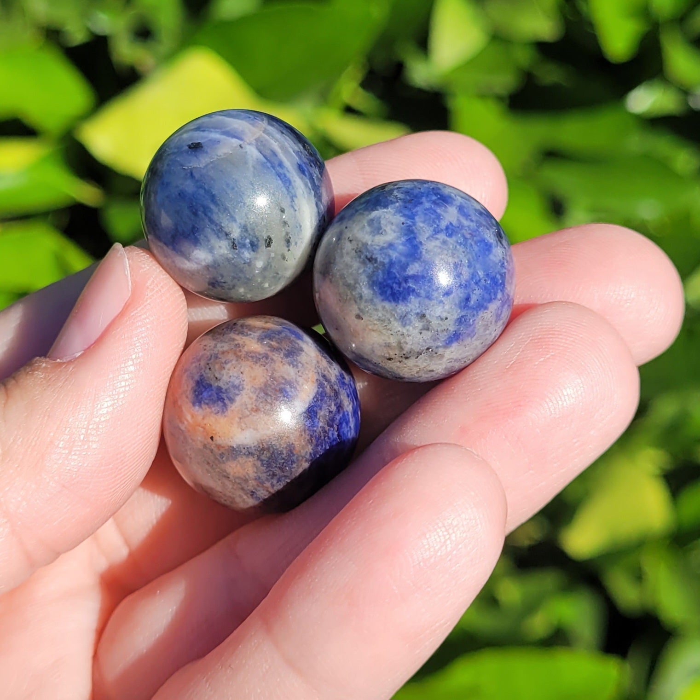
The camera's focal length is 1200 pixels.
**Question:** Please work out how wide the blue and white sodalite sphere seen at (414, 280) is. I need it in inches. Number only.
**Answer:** 0.8

